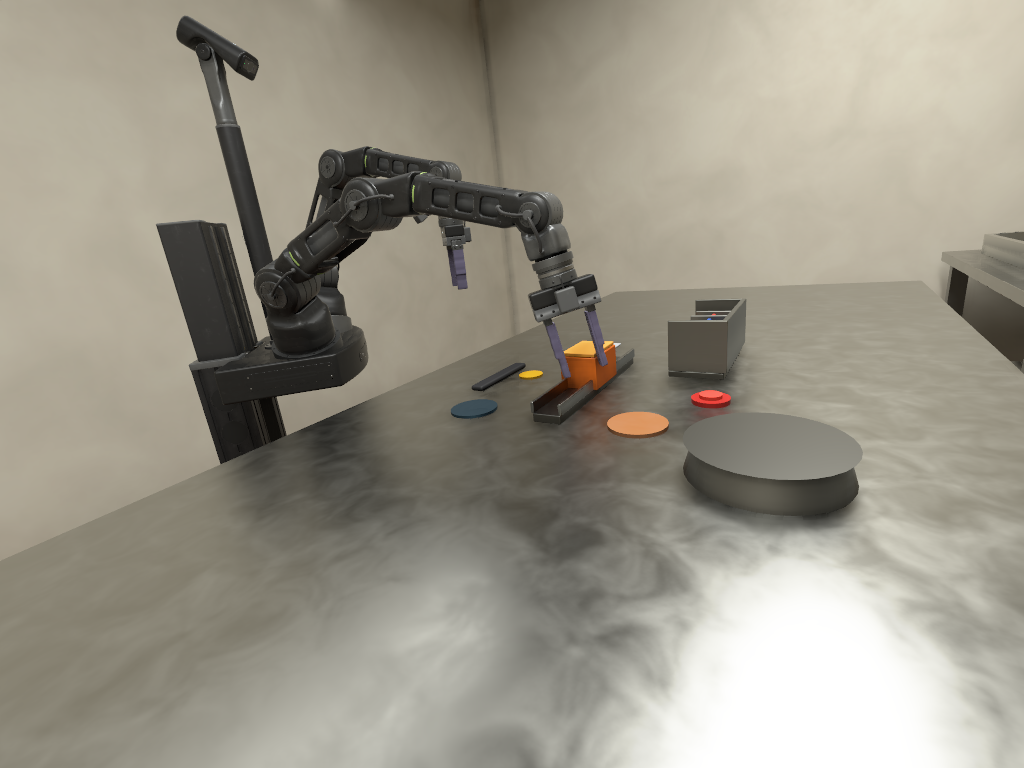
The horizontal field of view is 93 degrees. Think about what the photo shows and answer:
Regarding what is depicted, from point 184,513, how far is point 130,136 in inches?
66.05

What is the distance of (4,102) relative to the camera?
139.0 cm

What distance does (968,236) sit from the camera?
228.6 centimetres

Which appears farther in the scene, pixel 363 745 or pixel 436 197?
pixel 436 197

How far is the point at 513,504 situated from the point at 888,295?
4.875 feet

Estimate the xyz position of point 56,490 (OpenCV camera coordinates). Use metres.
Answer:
(-1.453, 0.340, 1.542)

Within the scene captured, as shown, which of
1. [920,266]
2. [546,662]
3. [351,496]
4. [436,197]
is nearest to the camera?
[546,662]

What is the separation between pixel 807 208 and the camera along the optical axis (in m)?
2.578

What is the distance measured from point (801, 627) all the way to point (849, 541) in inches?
5.07

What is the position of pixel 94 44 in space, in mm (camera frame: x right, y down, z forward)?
(-1337, -1087, 1549)

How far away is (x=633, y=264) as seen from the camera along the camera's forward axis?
10.350ft

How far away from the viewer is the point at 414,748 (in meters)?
0.300

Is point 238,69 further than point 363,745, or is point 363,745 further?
point 238,69

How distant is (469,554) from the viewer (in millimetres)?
479

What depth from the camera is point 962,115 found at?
85.66 inches

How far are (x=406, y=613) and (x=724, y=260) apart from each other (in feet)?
9.679

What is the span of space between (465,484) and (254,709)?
319mm

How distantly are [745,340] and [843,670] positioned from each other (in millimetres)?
928

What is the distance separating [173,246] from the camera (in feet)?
3.595

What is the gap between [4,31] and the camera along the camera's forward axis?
138.1 centimetres

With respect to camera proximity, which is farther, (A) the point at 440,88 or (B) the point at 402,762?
(A) the point at 440,88

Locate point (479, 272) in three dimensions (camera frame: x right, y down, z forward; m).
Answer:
(-0.226, -0.774, 3.355)

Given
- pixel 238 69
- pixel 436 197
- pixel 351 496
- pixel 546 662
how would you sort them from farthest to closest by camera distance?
1. pixel 238 69
2. pixel 436 197
3. pixel 351 496
4. pixel 546 662
